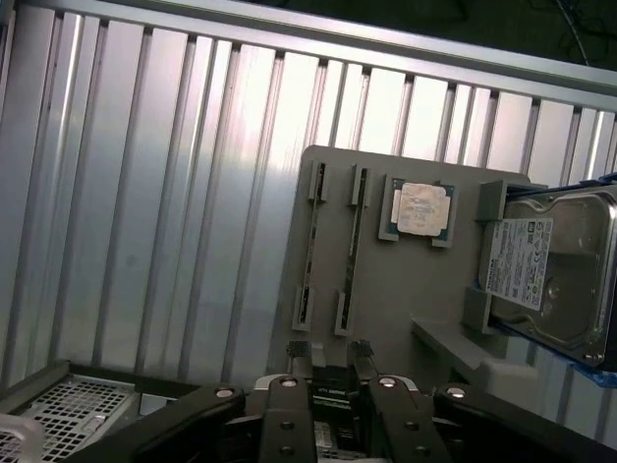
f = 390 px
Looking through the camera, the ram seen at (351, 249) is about 33.8 centimeters away.
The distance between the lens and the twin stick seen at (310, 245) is 33.9 centimeters.
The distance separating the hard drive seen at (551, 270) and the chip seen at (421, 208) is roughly 11.3 centimeters.
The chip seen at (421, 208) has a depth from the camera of 33.2 centimeters.
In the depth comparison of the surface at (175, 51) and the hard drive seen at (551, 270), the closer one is the hard drive seen at (551, 270).
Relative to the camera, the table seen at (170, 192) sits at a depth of 34.6 centimeters.
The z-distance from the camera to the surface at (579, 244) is 22.6 centimeters.
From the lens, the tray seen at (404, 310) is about 34.4 centimeters away.
